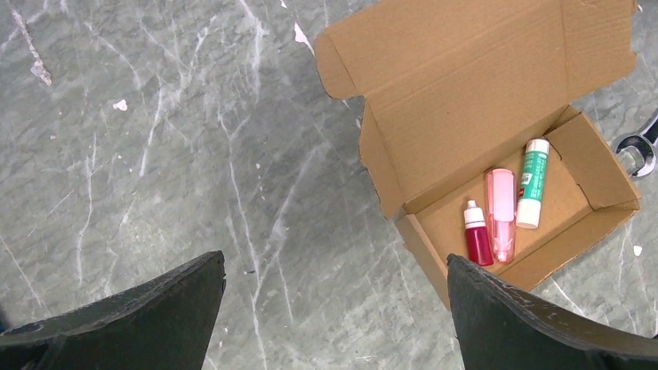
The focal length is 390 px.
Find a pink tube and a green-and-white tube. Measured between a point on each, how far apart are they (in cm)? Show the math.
Pink tube: pixel (501, 213), depth ≈ 34.2 cm
Green-and-white tube: pixel (532, 182), depth ≈ 34.6 cm
Difference in the image plane ≈ 4.1 cm
Depth difference = 34.6 - 34.2 = 0.4 cm
Total distance = √(difference in the image plane² + depth difference²) = √(4.1² + 0.4²) = 4.1 cm
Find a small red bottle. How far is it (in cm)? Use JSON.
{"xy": [478, 241], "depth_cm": 33.3}
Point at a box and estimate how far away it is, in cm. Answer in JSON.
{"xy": [508, 116], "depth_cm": 30.7}
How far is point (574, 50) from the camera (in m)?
0.302
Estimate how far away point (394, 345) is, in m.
0.333
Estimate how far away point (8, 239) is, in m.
0.320
